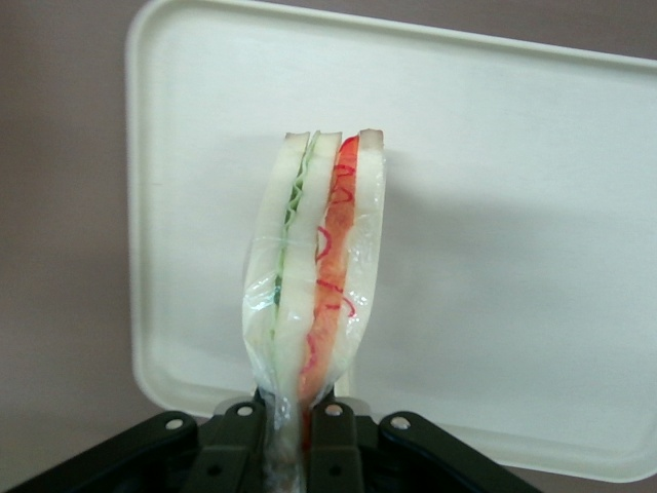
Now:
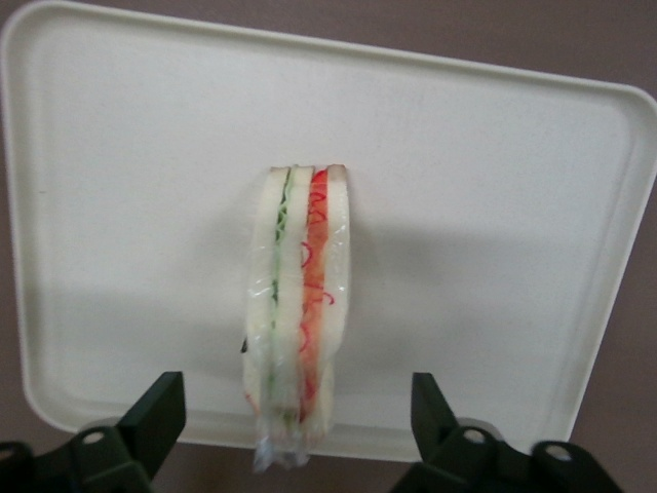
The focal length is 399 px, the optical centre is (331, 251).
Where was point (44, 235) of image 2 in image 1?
[159, 226]
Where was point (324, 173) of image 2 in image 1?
moved
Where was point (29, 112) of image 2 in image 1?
[151, 105]
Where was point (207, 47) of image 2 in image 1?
[333, 37]
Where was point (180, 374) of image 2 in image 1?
on the gripper
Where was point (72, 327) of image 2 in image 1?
[180, 315]
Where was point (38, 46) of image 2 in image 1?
[164, 39]
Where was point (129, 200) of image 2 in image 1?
[242, 195]
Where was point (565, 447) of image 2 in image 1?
on the gripper
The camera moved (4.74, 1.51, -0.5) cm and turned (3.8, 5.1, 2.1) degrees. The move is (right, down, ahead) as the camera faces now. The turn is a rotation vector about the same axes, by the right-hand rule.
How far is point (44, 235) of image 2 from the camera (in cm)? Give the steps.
Match in image 1: (159, 226)
Lens distortion: small
Without the rotation = (159, 226) rotated by (-3.8, -5.1, -2.1) degrees = (115, 259)
Disparity in x = 115 - 44 = 71 px
Pixels from centre = 115 - 331 = -216 px
Depth = (focal length * move right - pixels from centre * move ahead) / disparity = (399 * 4.74 - (-216) * (-0.5)) / 71 = (1891.26 - 108) / 71 = 1783.26 / 71 = 25.1 cm
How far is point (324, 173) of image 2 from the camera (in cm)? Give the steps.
Match in image 1: it moved, so can't triangulate
Estimated depth ~ 22.3 cm
